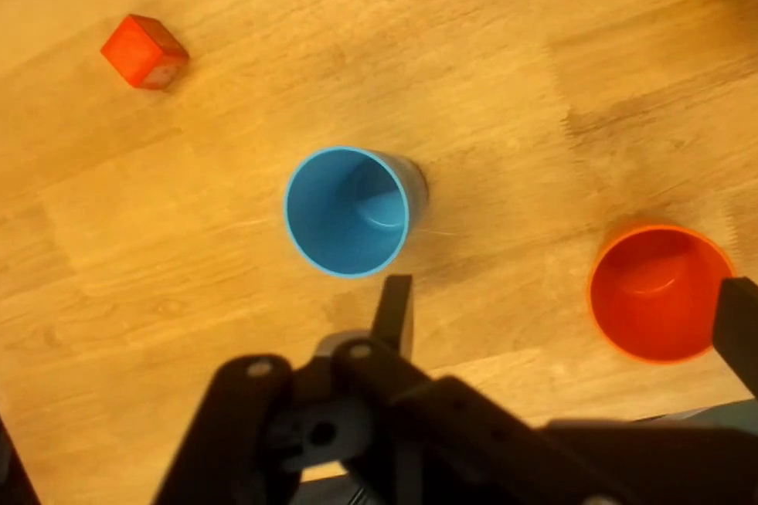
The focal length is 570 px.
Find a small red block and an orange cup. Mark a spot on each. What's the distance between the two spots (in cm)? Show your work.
Small red block: pixel (141, 53), depth ≈ 39.2 cm
Orange cup: pixel (654, 300), depth ≈ 37.6 cm
Offset in the image plane ≈ 38.7 cm
Depth offset = 39.2 - 37.6 = 1.6 cm
Straight-line distance = √(offset in the image plane² + depth offset²) = √(38.7² + 1.6²) = 38.7 cm
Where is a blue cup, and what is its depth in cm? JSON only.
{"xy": [345, 215], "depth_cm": 39.3}
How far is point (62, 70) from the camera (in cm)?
44.0
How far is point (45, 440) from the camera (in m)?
0.524
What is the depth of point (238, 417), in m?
0.094
